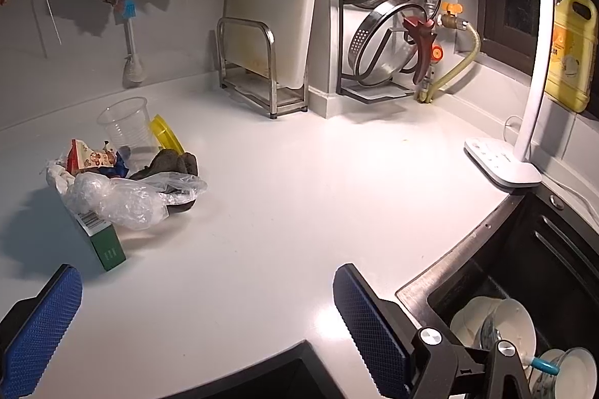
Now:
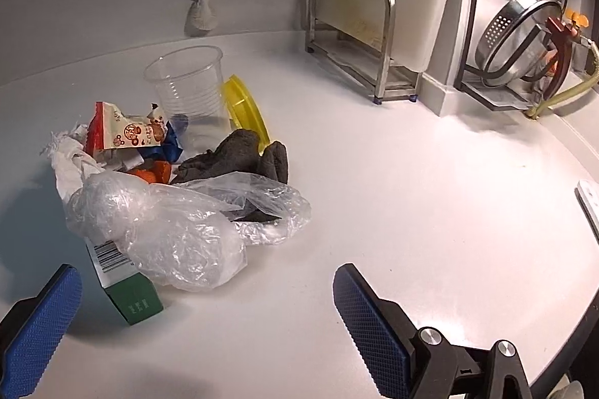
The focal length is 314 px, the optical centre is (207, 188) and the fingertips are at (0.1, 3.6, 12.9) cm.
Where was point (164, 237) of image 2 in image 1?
[120, 200]
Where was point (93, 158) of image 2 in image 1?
[72, 176]
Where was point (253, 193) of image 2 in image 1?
[171, 181]
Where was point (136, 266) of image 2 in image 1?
[107, 220]
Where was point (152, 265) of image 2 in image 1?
[115, 214]
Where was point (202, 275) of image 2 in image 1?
[142, 216]
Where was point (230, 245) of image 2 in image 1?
[156, 203]
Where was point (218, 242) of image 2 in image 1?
[148, 199]
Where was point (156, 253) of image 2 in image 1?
[117, 209]
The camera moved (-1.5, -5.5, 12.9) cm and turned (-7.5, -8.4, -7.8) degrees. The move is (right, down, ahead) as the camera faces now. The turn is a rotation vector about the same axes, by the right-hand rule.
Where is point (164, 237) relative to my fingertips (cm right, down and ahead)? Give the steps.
Same point in image 1: (120, 200)
Lens distortion: small
With the camera's turn undone = (120, 200) rotated by (7.5, 8.4, 7.8) degrees = (170, 151)
Shift in y = 151 - 237 = -86 px
Pixels from centre = 151 - 188 = -37 px
Depth = (focal length · move down - pixels from centre · move ahead) / shift = (314 · (-5.5) - (-37) · 12.9) / (-86) = (-1727 - (-477.3)) / (-86) = -1249.7 / (-86) = 14.5 cm
Right of the camera = (x - centre x) · depth / focal length = (164 - 207) · 14.5 / 314 = -2.0 cm
Down from the camera = (y - centre y) · depth / focal length = (237 - 188) · 14.5 / 314 = 2.3 cm
Offset = (right, down, depth) - fingertips = (-2.0, 2.3, 14.5) - (0.1, 3.6, 12.9) = (-2.1, -1.3, 1.6) cm
Between the fingers? no
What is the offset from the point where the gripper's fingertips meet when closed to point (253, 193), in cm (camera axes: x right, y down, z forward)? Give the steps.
Same point in image 1: (171, 181)
Lens distortion: small
With the camera's turn undone = (171, 181) rotated by (7.5, 8.4, 7.8) degrees = (221, 138)
Shift in y = 138 - 193 = -55 px
Pixels from centre = 138 - 188 = -50 px
Depth = (focal length · move down - pixels from centre · move ahead) / shift = (314 · (-5.5) - (-50) · 12.9) / (-55) = (-1727 - (-645)) / (-55) = -1082 / (-55) = 19.7 cm
Right of the camera = (x - centre x) · depth / focal length = (253 - 207) · 19.7 / 314 = 2.9 cm
Down from the camera = (y - centre y) · depth / focal length = (193 - 188) · 19.7 / 314 = 0.3 cm
Offset = (right, down, depth) - fingertips = (2.9, 0.3, 19.7) - (0.1, 3.6, 12.9) = (2.8, -3.3, 6.8) cm
Between the fingers? no
